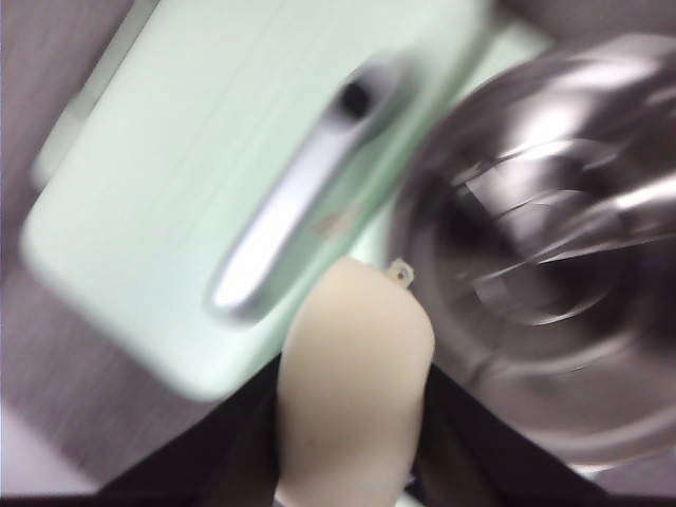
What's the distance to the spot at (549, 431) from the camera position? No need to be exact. Depth: 19 cm.
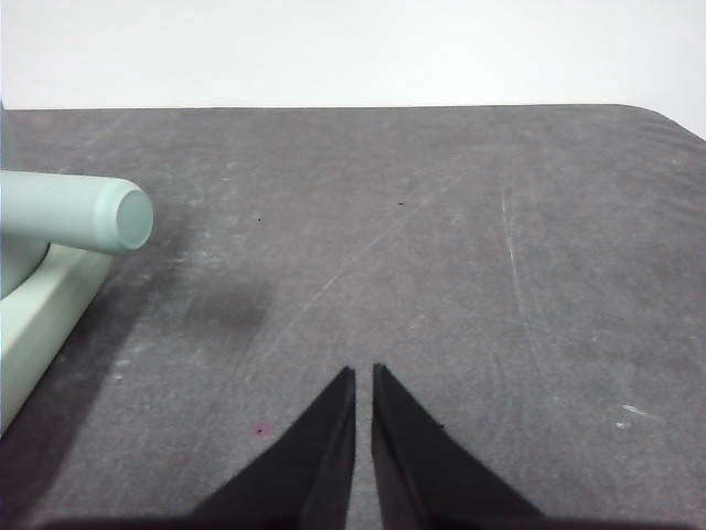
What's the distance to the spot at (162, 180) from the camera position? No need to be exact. Depth: 49 cm.
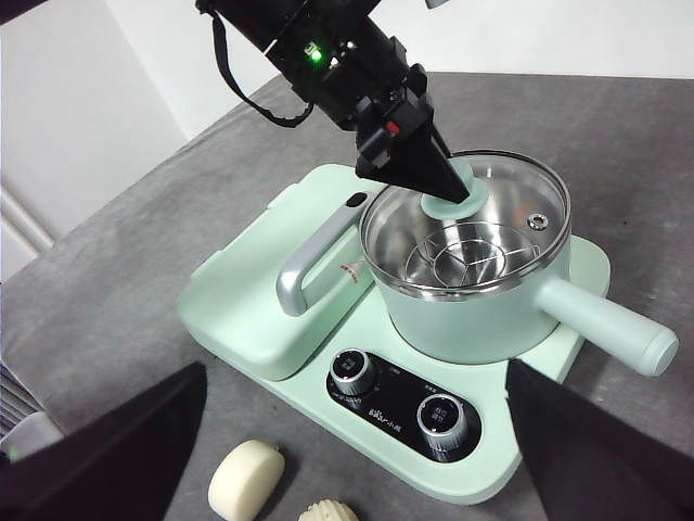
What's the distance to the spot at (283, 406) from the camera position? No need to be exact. Depth: 47 cm.
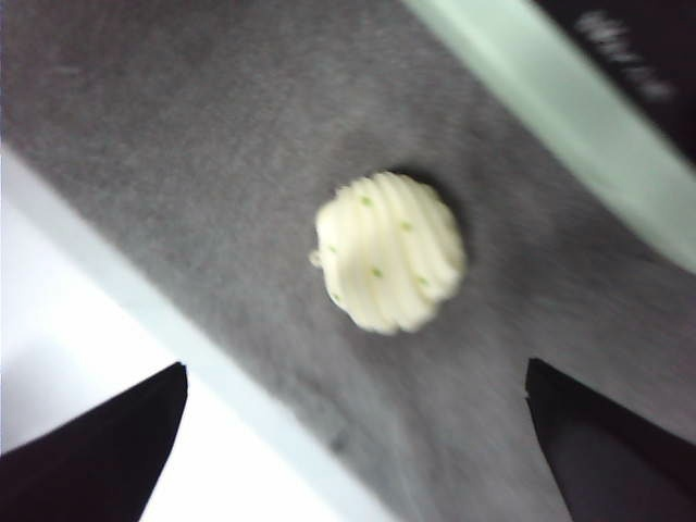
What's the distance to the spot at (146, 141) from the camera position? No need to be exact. Depth: 20 cm.
